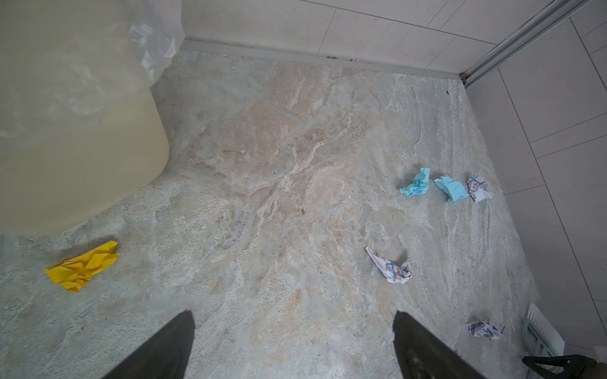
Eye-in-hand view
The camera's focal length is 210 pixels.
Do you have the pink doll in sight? No.
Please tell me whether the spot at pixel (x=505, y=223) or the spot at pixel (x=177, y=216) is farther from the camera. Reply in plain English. Between the spot at pixel (x=505, y=223) and the spot at pixel (x=177, y=216), the greater distance from the camera belongs to the spot at pixel (x=505, y=223).
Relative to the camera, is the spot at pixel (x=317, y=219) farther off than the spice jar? I can't see the spice jar here.
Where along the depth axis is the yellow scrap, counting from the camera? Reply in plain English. Looking through the camera, the yellow scrap is about 22.9 centimetres away.
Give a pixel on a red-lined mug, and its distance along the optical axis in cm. I'd need a view that shows the red-lined mug, and this one doesn't.
